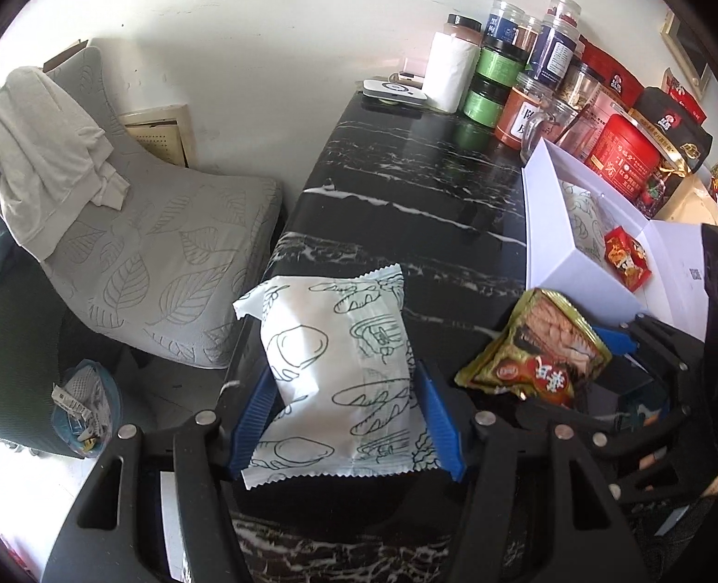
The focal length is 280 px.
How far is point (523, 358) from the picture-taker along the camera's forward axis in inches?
5.53

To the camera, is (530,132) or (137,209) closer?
(530,132)

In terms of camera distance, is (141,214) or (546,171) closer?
(546,171)

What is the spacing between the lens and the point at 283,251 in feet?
0.63

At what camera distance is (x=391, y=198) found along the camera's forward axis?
0.24 meters

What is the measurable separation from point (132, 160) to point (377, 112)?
2.097ft

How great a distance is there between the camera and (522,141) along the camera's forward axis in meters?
0.33

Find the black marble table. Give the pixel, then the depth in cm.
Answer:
[402, 174], 26.0 cm

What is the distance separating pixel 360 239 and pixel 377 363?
4.72 inches

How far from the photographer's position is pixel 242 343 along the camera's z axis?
15.7 cm

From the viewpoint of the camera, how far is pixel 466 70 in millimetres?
323

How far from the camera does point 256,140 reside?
24.28 inches

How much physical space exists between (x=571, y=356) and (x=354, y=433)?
135 mm

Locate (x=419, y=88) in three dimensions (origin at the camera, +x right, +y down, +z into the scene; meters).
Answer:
(0.113, -0.360, 0.404)

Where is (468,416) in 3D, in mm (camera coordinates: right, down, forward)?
(35, 40, 80)

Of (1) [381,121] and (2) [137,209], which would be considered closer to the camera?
(1) [381,121]

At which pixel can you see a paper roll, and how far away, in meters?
(450, 77), 0.336 meters

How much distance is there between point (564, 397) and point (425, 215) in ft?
0.58

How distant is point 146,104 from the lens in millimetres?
501

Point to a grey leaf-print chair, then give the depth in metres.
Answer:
(148, 257), 0.484 metres
